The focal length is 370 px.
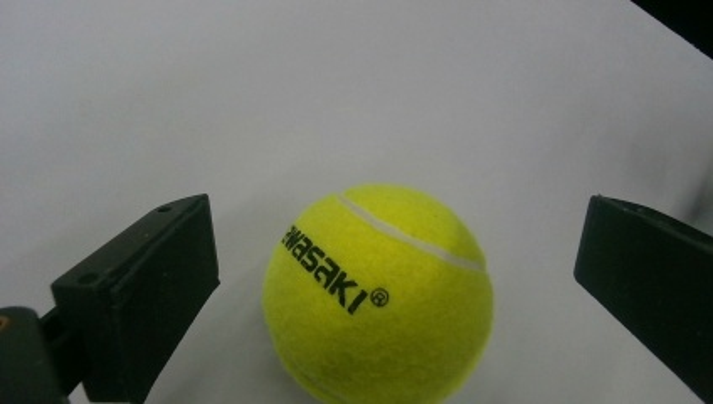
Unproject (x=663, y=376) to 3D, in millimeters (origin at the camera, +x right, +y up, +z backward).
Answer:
(142, -80, -168)

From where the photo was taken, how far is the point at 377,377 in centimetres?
8.1

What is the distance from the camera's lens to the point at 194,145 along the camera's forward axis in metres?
0.153

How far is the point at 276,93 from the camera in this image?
176 millimetres

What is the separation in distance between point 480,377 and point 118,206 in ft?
0.503

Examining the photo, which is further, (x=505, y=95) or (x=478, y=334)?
(x=505, y=95)

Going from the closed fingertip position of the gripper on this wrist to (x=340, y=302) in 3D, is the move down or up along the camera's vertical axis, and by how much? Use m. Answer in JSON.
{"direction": "down", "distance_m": 0.020}

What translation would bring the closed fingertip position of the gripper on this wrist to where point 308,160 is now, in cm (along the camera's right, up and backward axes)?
(-3.2, 2.1, -5.4)

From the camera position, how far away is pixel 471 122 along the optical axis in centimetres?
20.4

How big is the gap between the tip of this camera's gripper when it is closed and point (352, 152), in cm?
6.8

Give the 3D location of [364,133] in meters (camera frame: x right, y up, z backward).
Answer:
(0.004, 0.034, -0.180)

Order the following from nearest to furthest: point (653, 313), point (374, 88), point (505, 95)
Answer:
point (653, 313)
point (374, 88)
point (505, 95)

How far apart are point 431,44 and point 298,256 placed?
0.183m

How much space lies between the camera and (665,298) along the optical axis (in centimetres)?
7.3

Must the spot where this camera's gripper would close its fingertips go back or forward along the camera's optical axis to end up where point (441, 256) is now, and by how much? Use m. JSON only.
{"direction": "back", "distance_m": 0.025}

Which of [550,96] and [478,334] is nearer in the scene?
[478,334]

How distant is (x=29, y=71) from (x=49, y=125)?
0.092 feet

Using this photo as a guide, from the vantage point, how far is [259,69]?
0.179 metres

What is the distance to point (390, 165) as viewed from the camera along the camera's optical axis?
176mm

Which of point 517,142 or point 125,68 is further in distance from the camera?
point 517,142

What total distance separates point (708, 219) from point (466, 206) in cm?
17.2

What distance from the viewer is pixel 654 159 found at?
0.776ft

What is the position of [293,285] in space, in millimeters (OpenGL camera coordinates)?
(-15, -20, -88)

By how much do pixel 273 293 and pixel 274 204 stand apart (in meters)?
0.064

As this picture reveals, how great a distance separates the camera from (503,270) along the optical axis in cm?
16.8

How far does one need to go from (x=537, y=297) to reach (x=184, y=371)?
148 mm

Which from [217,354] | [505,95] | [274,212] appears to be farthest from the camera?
[505,95]
